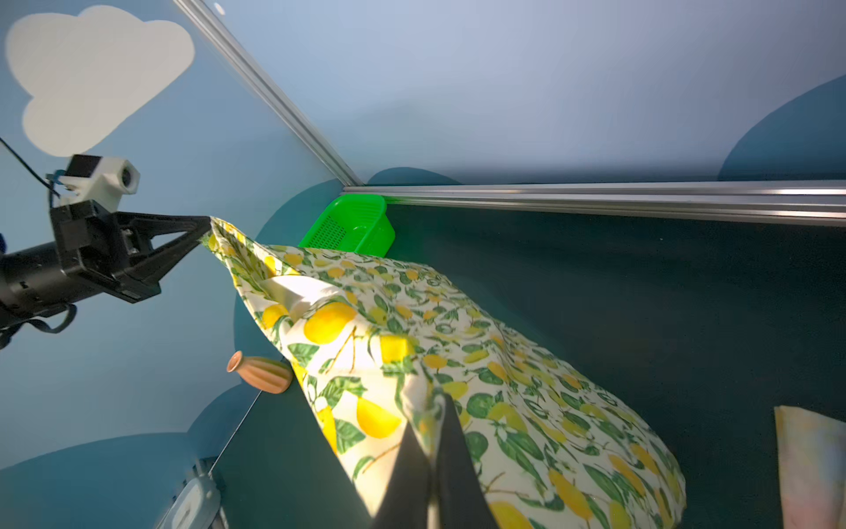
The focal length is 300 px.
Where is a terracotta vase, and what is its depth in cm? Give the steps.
Pixel: (265, 373)
Edge pixels: (228, 363), (290, 382)
Size in the image = √((290 - 228)² + (382 - 363)²) = 65 px
Real size ≈ 12.9 cm
Depth = focal length · real size / size in the image = 300 · 12.9 / 65 = 59.5 cm
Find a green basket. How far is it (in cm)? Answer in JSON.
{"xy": [354, 226], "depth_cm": 85.4}
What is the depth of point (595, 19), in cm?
28.3
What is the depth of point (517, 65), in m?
0.35
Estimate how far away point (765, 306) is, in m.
0.32
